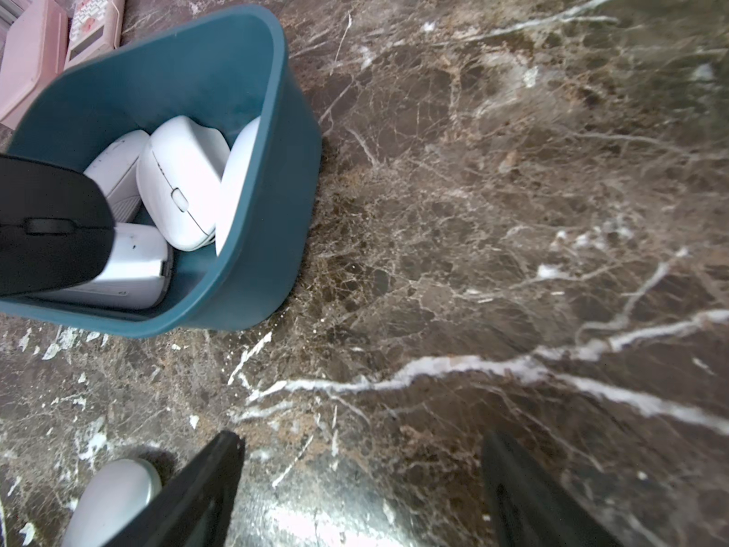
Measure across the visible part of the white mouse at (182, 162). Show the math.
Real size ≈ 8.5 cm
Edges: (169, 242), (190, 119)
Size in pixels = sqrt((190 - 169)^2 + (242 - 119)^2) = 125 px
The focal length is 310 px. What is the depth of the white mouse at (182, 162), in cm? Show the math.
Distance from the camera = focal length * real size / size in pixels = 310 * 8.5 / 125 = 21.1 cm
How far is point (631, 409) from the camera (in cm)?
11.4
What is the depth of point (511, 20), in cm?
17.7
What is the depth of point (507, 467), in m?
0.08
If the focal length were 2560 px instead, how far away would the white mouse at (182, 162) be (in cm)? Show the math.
Distance from the camera = focal length * real size / size in pixels = 2560 * 8.5 / 125 = 174.1 cm
